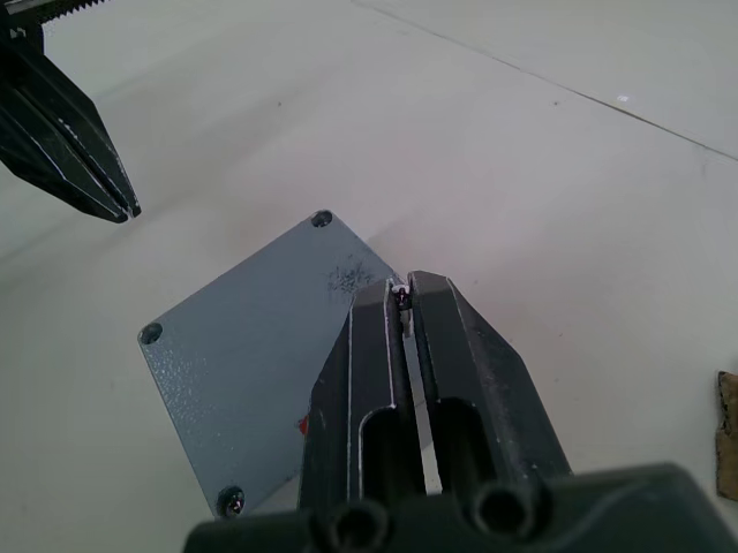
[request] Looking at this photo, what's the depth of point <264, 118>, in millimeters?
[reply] Close to 301 mm.
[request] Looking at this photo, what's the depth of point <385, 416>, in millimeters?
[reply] Close to 62 mm.
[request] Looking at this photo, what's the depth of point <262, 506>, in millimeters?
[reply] Close to 106 mm.
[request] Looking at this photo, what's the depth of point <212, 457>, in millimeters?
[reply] Close to 110 mm.
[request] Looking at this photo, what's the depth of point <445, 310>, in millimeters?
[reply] Close to 76 mm.
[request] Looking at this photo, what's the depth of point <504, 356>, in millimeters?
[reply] Close to 71 mm.
